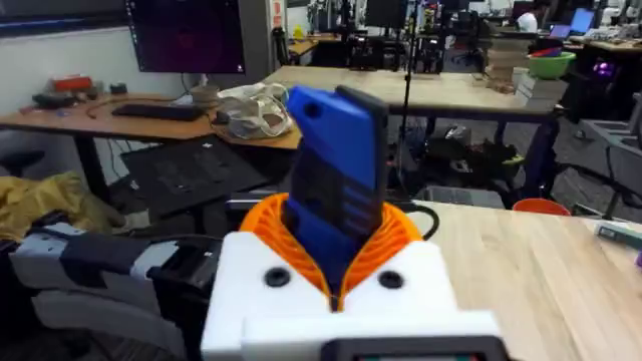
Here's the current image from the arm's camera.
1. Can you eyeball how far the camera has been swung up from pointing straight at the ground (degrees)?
about 64 deg
